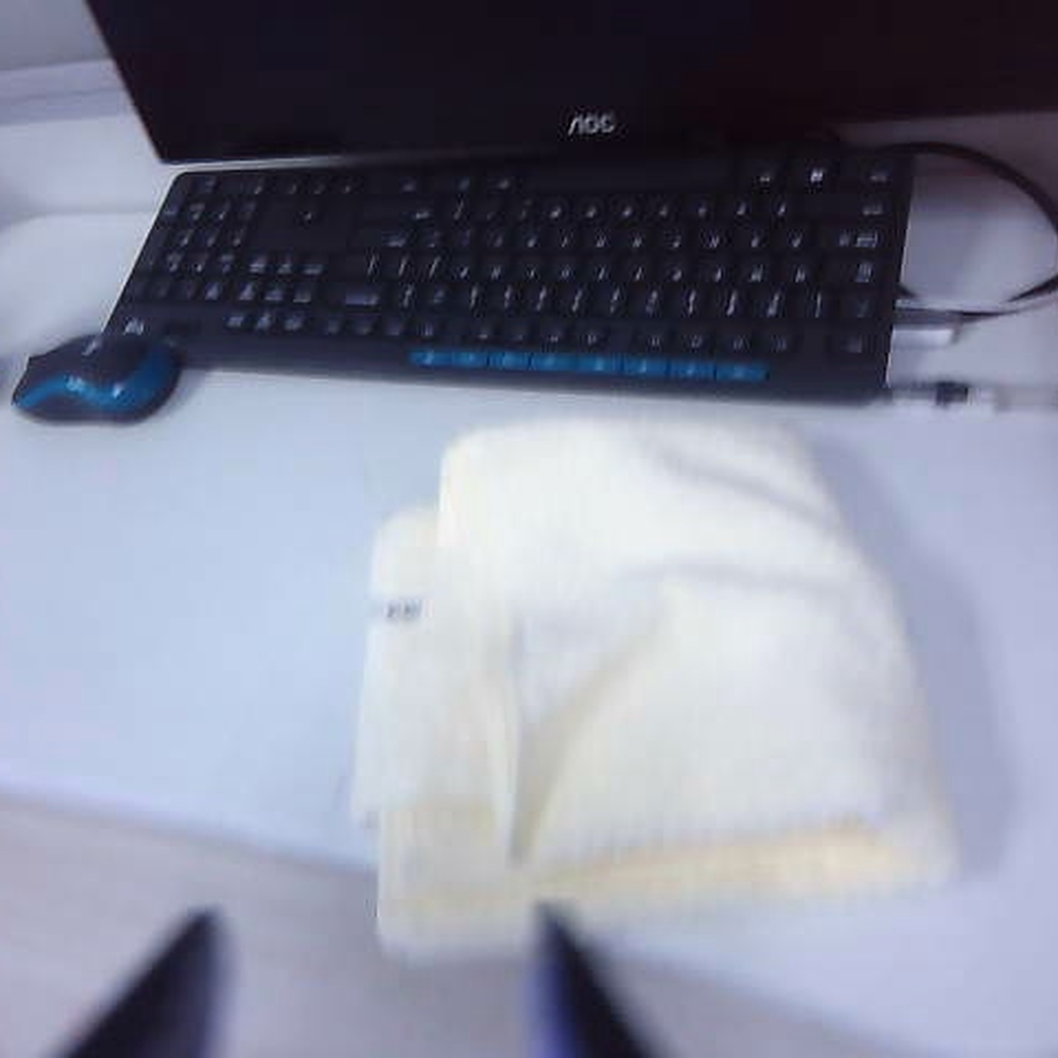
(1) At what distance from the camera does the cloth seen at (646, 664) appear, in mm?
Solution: It's about 329 mm away.
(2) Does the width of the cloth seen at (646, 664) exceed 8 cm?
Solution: Yes
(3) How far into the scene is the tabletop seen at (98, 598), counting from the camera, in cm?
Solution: The tabletop seen at (98, 598) sits about 47.5 cm away.
